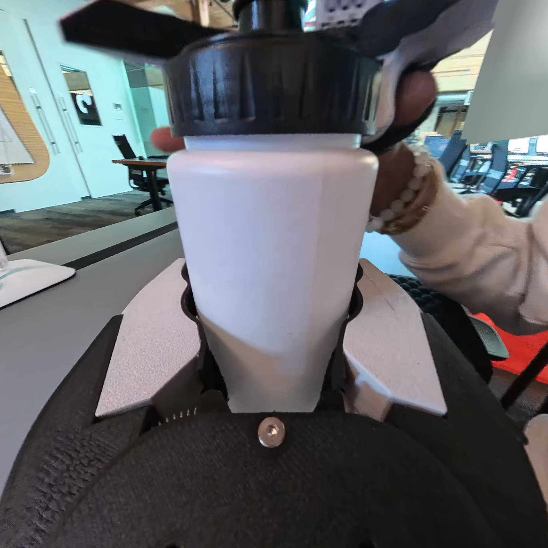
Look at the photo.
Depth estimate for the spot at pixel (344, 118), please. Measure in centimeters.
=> 5.5 centimeters
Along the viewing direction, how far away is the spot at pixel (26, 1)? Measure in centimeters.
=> 313.6 centimeters
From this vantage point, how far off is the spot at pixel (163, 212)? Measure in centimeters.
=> 75.4 centimeters
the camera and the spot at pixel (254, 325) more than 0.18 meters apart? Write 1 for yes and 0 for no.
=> 0
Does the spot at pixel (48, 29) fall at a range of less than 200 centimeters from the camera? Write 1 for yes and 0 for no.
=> 0
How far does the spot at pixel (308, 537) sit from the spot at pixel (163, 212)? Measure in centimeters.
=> 84.2 centimeters
